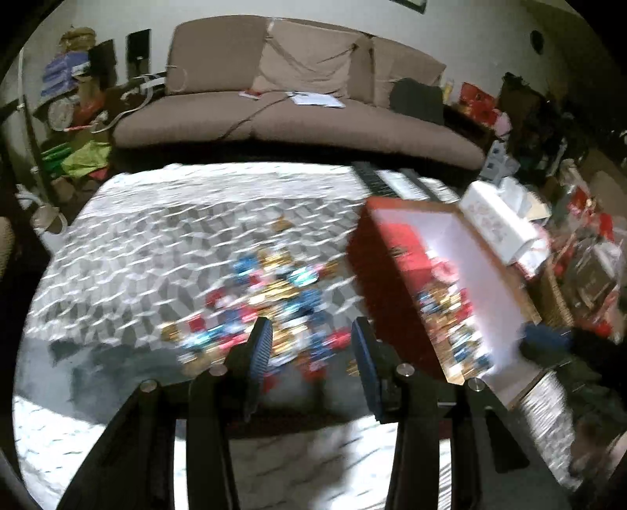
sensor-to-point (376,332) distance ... 0.243 metres
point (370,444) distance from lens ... 0.173 metres
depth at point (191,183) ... 0.385 metres
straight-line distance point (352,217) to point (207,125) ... 0.728 metres
